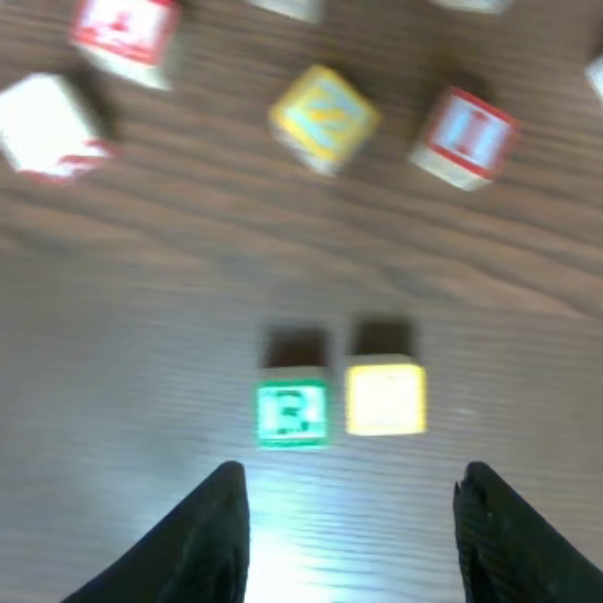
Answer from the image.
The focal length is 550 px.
Comparing the red-lettered block located at (471, 133) with the yellow-faced cube located at (386, 377), the object closer to the gripper's fingertips is the yellow-faced cube.
In this shot, the vertical image direction of the red-lettered block located at (471, 133) with respect to the green-marked cube located at (293, 387) is up.
From the camera's view, the green-marked cube located at (293, 387) is located, with respect to the hand, on the left.
